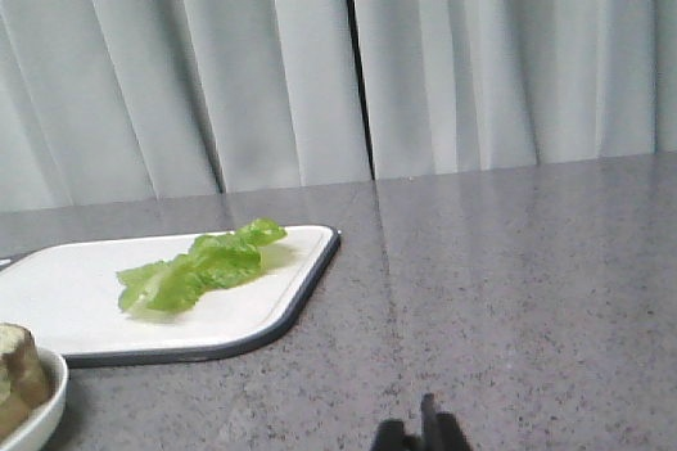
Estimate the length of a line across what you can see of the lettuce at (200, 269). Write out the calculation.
Actual size ≈ 13.5 cm
Edges: (119, 305), (286, 232)
Size in the image = √((286 - 119)² + (305 - 232)²) = 182 px
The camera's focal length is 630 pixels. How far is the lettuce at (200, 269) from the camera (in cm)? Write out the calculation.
Depth = focal length · actual size / size in the image = 630 · 13.5 / 182 = 46.7 cm
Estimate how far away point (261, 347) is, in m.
0.397
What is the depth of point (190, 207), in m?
0.751
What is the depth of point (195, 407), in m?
0.342
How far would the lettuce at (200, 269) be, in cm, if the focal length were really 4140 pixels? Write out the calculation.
Depth = focal length · actual size / size in the image = 4140 · 13.5 / 182 = 307.1 cm
